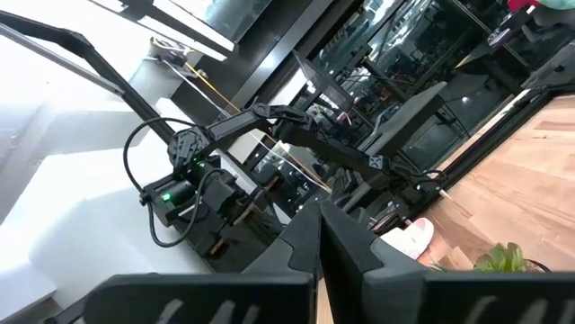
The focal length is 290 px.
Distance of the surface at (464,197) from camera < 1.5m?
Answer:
Yes.
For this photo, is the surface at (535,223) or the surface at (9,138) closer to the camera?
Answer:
The surface at (535,223).
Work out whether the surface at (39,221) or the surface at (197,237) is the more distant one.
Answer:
The surface at (39,221).
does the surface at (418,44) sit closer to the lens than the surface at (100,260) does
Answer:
No.
